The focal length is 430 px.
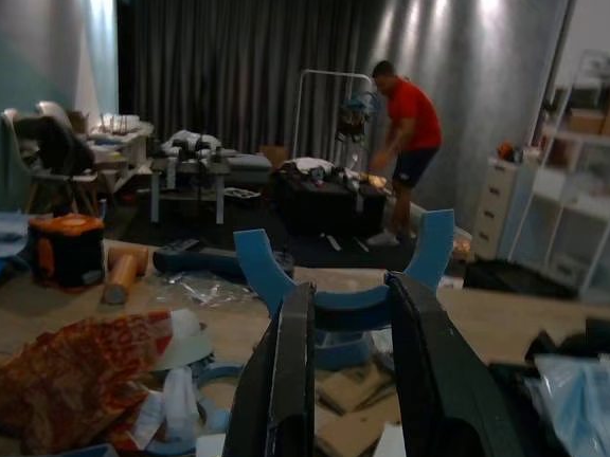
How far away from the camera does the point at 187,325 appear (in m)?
0.420

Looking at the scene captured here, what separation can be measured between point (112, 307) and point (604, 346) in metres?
0.521

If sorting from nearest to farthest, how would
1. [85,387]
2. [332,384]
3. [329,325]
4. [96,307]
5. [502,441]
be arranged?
[502,441]
[329,325]
[85,387]
[332,384]
[96,307]

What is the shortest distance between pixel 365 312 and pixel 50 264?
21.75 inches

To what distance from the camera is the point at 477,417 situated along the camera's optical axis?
0.211ft

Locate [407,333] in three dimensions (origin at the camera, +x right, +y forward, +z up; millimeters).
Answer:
(21, 87, -21)

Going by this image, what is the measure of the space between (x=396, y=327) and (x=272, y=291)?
0.113 ft

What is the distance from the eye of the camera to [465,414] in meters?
0.065

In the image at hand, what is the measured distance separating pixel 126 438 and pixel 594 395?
1.164 ft

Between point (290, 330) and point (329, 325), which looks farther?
point (329, 325)

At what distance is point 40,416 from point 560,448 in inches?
14.57

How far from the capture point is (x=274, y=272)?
11.7cm

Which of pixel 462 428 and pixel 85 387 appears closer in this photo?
pixel 462 428

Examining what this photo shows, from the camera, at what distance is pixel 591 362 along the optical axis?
35.2 centimetres

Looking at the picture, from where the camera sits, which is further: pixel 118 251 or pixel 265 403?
pixel 118 251

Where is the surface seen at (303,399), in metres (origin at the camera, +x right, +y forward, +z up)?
(0.000, 0.068, -0.027)

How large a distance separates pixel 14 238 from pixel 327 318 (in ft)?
2.340

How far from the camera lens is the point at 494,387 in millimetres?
69

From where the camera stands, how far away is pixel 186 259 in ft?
2.007

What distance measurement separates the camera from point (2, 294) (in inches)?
20.95

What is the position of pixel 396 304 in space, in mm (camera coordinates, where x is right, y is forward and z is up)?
(21, 98, -17)

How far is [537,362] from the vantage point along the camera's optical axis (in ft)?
1.204

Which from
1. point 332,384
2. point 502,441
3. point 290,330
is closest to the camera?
point 502,441
